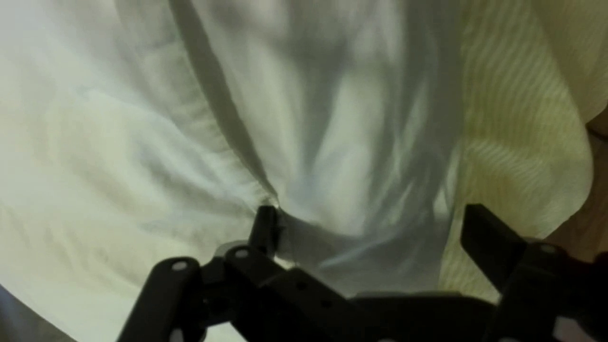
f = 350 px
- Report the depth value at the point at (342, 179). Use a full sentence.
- The range from the camera to the point at (342, 179) is 13.4 centimeters.
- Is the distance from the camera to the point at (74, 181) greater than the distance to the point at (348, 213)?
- yes
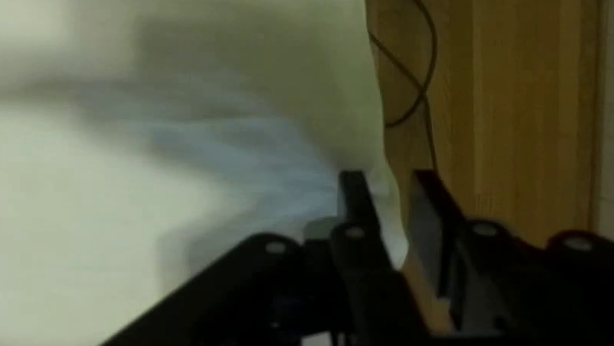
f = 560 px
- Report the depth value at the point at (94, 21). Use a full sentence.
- The range from the camera to the point at (94, 21) is 17.4 centimeters.
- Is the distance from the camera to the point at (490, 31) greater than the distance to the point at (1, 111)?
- yes
